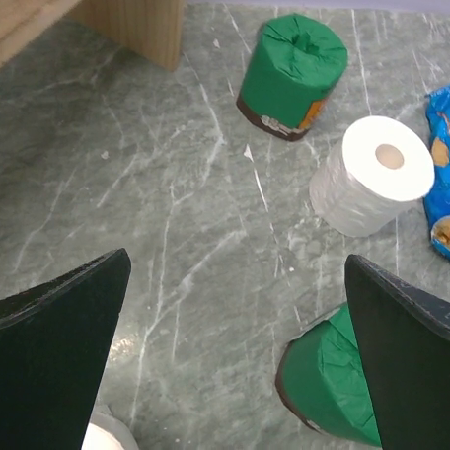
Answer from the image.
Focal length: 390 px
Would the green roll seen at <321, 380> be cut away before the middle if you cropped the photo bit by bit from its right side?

yes

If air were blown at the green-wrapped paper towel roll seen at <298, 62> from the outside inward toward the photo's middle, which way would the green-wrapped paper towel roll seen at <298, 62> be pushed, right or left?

left

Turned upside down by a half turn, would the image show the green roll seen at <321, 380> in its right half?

no

